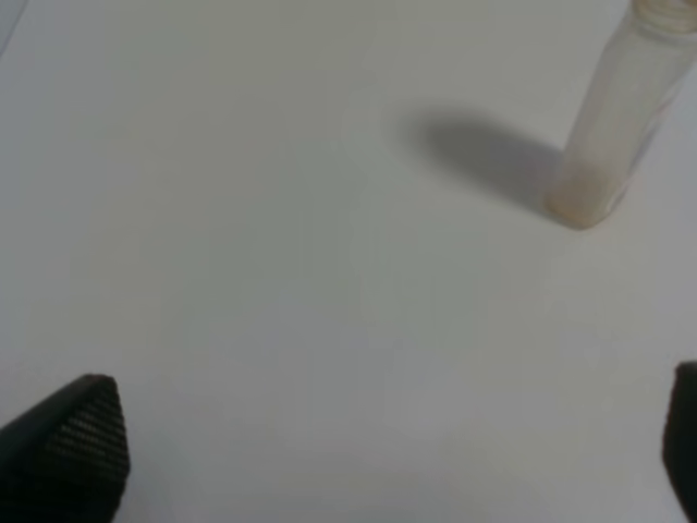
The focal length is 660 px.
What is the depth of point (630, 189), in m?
0.414
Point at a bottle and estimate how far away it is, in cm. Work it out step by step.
Location: (615, 120)
Edges: (588, 88), (658, 126)
Apparent span = √((658 − 588)² + (126 − 88)²) = 80 px
Actual span ≈ 4.1 cm
Distance from the camera = focal length × actual span / apparent span = 660 × 4.1 / 80 = 33.8 cm
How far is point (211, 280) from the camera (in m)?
0.362
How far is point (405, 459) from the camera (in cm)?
29.8
